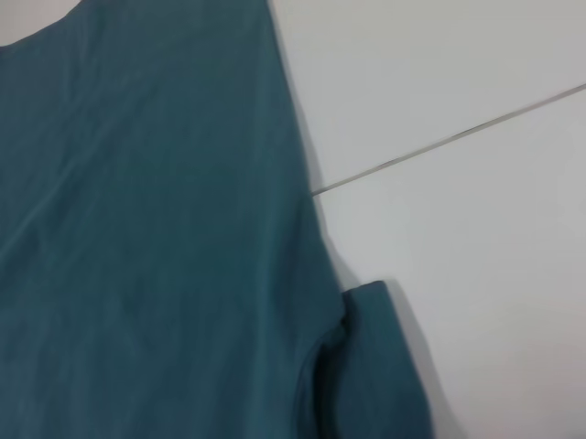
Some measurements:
Input: Which is the closer of the two, the spot at (39, 394) or the spot at (317, 135)?
Output: The spot at (39, 394)
Input: Find the real distance, not the image one, between the spot at (317, 135) and the spot at (528, 120).
Output: 11.6 centimeters
Input: How far from the camera would you say the spot at (73, 117) is?
Output: 42.9 centimeters
Input: i need the depth for the spot at (95, 99)
Output: 43.4 centimeters
Input: Give me the depth of the spot at (390, 220).
Output: 27.6 centimeters
